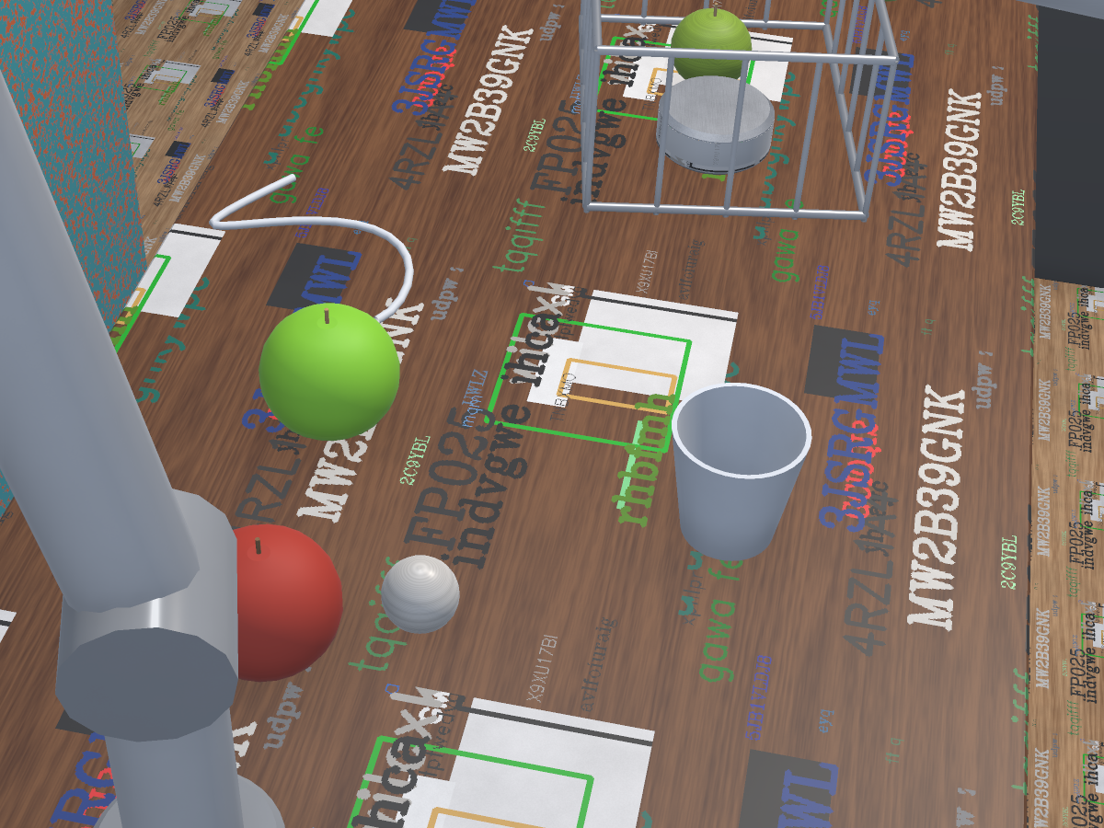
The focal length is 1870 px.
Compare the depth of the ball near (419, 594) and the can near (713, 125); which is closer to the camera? the ball
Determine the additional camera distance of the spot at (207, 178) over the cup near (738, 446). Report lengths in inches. 9.2 inches
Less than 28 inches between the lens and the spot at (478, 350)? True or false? false
